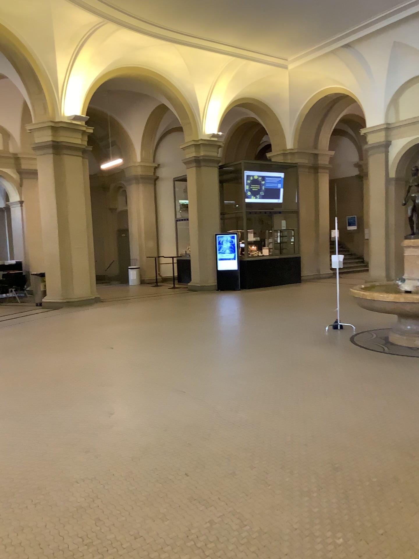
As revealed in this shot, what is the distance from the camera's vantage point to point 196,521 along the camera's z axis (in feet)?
8.68

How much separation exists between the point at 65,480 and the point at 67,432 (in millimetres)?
816

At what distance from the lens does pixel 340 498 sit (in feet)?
9.28

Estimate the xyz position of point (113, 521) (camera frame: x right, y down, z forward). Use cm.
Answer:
(-55, 143, 267)

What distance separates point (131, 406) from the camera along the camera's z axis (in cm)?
447

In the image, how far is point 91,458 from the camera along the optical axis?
3.44 metres

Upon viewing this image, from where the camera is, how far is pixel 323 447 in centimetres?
350

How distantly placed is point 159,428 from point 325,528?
1.76 m

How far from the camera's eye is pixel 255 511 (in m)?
2.73

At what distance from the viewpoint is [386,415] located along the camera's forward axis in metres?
4.07

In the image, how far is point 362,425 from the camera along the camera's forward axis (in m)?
3.86

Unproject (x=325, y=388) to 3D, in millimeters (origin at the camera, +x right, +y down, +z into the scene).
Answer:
(1196, 1183, 4762)

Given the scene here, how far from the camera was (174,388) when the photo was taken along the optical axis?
4.92 meters

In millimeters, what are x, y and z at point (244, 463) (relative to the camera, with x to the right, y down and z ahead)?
(255, 1347, 3299)
